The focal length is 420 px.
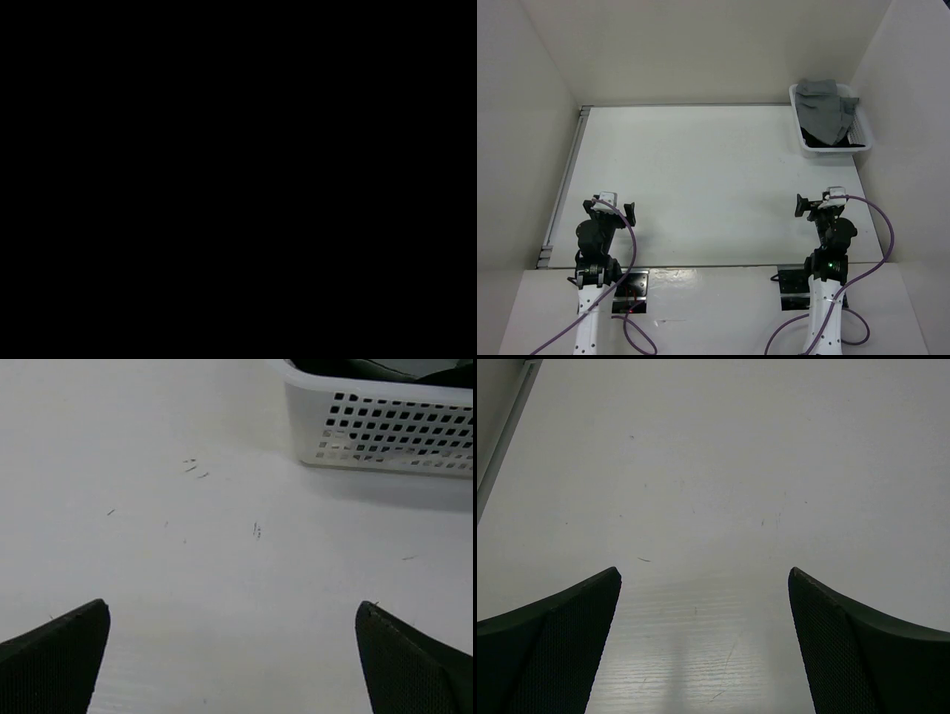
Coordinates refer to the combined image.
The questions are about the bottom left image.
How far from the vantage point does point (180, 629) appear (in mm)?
278

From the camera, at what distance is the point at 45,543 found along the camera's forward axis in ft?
1.04

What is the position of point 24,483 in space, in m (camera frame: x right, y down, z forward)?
(-0.176, -0.044, 0.357)

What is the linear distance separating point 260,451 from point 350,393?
0.12 meters

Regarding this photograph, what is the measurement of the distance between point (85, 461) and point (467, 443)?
320mm

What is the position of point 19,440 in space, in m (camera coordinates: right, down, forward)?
(-0.197, -0.087, 0.391)

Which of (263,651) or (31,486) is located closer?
(263,651)

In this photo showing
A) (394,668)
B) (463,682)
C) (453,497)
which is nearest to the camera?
(463,682)

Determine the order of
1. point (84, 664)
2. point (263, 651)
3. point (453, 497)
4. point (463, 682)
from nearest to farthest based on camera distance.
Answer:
1. point (463, 682)
2. point (84, 664)
3. point (263, 651)
4. point (453, 497)

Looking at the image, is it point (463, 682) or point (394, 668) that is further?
point (394, 668)

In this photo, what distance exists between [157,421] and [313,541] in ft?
0.65

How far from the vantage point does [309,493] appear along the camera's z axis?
1.181 feet

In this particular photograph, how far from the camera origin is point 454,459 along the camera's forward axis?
0.35 meters

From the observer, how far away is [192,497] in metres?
0.35

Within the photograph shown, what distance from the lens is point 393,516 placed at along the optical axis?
1.139 feet

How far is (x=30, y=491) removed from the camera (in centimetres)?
35.2

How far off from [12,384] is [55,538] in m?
0.22

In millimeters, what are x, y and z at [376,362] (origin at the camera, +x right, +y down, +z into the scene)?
(105, -130, 318)

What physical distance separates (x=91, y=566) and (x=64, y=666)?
203 millimetres

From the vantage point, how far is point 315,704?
0.25m

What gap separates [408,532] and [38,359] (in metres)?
0.43

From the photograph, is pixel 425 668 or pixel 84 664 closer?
pixel 425 668

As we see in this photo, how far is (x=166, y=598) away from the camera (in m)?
0.29
